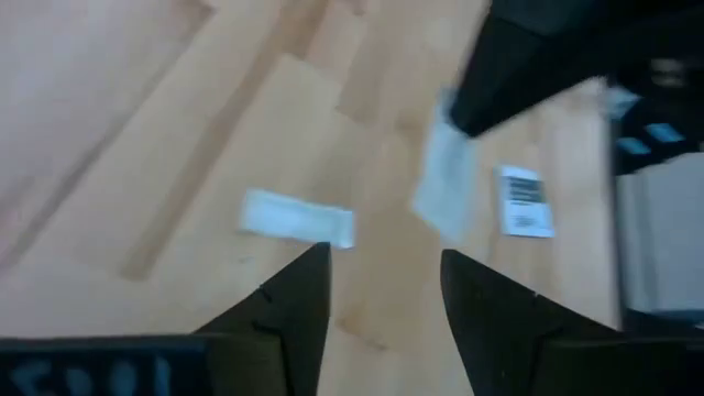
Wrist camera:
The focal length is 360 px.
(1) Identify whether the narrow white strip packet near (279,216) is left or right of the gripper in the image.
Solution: Left
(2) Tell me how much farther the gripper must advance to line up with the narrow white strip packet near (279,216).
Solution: Roughly 7.6 centimeters
